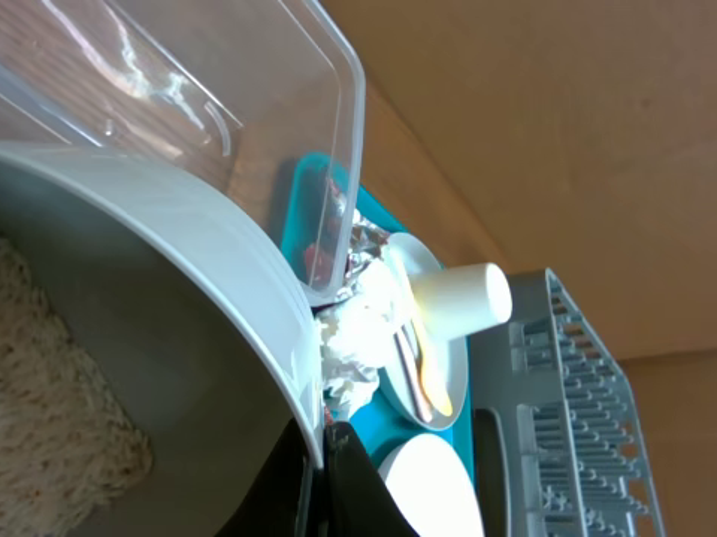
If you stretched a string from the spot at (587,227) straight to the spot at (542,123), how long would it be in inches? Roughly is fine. 10
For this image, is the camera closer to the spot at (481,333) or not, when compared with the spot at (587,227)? yes
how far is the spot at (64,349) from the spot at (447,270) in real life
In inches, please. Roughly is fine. 16
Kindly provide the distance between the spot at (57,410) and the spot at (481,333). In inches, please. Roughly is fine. 21
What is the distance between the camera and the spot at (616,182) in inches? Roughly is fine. 27
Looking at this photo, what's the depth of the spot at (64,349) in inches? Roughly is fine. 5
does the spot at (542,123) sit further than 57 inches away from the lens no
